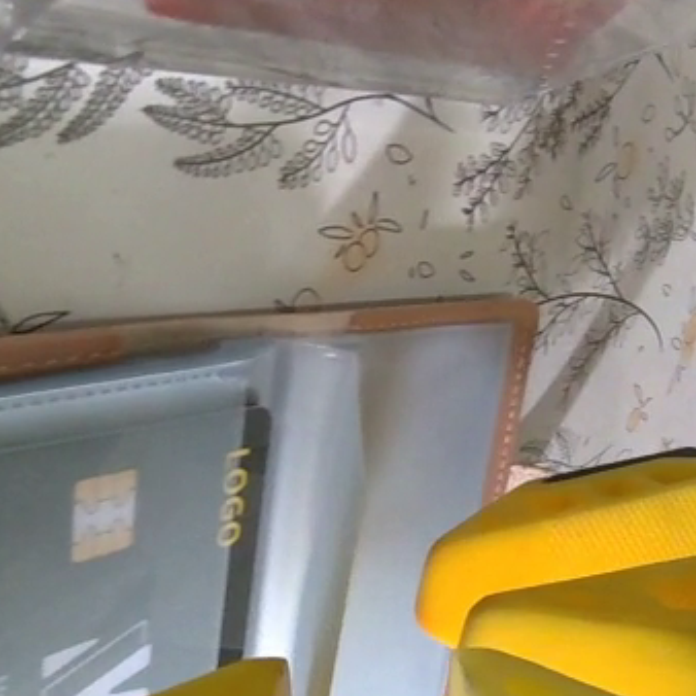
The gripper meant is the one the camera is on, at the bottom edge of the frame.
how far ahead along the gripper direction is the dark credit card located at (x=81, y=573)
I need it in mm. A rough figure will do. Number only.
10
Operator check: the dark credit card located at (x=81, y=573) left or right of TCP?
left
